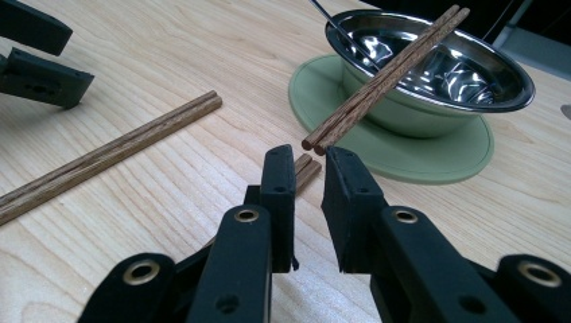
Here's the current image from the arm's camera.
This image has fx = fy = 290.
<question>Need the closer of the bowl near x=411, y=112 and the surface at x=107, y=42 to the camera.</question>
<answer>the bowl near x=411, y=112</answer>
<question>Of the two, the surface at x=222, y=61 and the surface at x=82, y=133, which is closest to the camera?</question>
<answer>the surface at x=82, y=133</answer>
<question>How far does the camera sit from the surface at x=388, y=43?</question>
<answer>9.5 inches</answer>
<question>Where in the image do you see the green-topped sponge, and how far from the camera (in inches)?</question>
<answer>not visible</answer>
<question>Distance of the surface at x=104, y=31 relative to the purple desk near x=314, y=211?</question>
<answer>not in this picture</answer>
